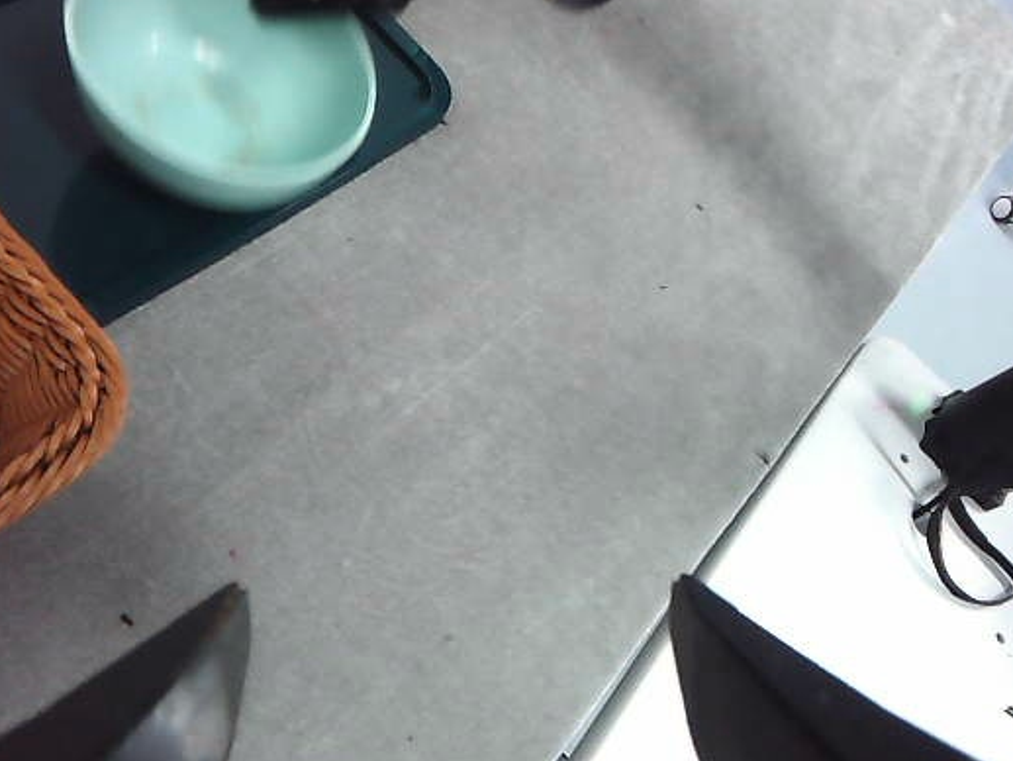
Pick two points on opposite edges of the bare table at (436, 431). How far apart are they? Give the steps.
Actual size: about 25.1 cm
Edges: (237, 253), (653, 626)
Apparent size = sqrt((653 - 237)^2 + (626 - 253)^2) = 559 px
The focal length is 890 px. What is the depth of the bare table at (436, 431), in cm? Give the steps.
Distance = focal length * actual size / apparent size = 890 * 25.1 / 559 = 40.0 cm
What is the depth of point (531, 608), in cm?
38.1
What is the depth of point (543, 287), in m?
0.46
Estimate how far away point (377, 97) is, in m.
0.47
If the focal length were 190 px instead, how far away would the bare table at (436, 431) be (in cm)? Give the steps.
Distance = focal length * actual size / apparent size = 190 * 25.1 / 559 = 8.5 cm
